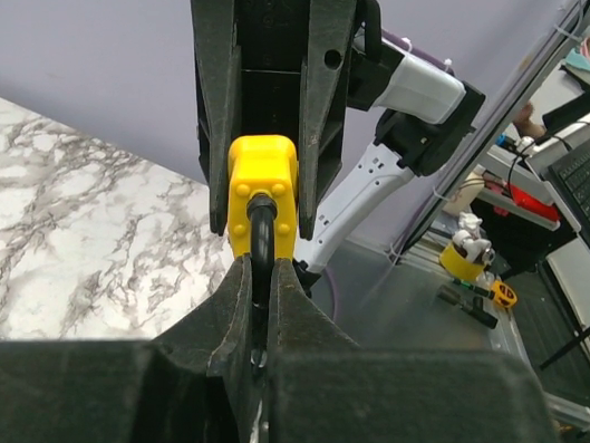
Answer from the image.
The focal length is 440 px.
Prompt: From this vantage point, how far off is the spot at pixel column 157, row 118?
Response: 86.1 cm

Prompt: Please report the distance between the lens and the spot at pixel column 8, row 54.
Response: 81.2 cm

Prompt: camera to the spot at pixel column 220, row 25 distance pls
Response: 19.6 cm

